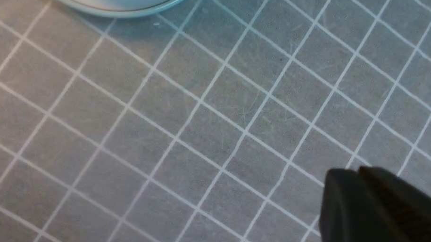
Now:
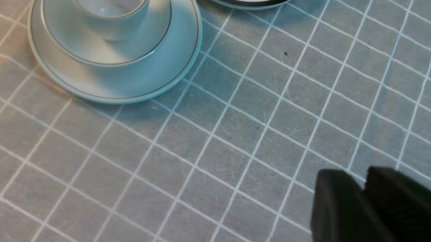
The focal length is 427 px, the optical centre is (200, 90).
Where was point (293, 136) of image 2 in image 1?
[321, 72]
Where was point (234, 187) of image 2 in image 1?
[243, 129]
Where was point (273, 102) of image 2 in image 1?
[304, 29]
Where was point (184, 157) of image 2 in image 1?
[188, 89]
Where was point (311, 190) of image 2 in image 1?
[331, 137]
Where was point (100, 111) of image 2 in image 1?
[88, 22]
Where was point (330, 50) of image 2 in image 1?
out of view
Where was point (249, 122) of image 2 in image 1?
[271, 52]
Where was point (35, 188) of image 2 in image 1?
[6, 113]
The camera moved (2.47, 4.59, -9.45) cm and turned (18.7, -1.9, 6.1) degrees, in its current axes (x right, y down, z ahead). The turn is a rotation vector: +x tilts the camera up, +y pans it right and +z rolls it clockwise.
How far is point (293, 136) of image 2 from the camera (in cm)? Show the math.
Same point in image 1: (321, 72)
Lens distortion: small
With the camera's turn undone = (321, 72) rotated by (-18.7, 1.9, -6.1) degrees = (346, 201)
Disparity in y = 201 - 136 = 65 px
Pixels from centre = 201 - 90 = 111 px
Depth = (focal length * move down - pixels from centre * move ahead) / disparity = (427 * 4.59 - 111 * (-9.45)) / 65 = (1959.93 - (-1048.95)) / 65 = 3008.88 / 65 = 46.3 cm
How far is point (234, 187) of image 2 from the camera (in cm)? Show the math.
Same point in image 1: (243, 129)
Lens distortion: small
With the camera's turn undone = (243, 129) rotated by (-18.7, 1.9, -6.1) degrees = (274, 273)
Disparity in y = 273 - 187 = 86 px
Pixels from centre = 273 - 90 = 183 px
Depth = (focal length * move down - pixels from centre * move ahead) / disparity = (427 * 4.59 - 183 * (-9.45)) / 86 = (1959.93 - (-1729.35)) / 86 = 3689.28 / 86 = 42.9 cm
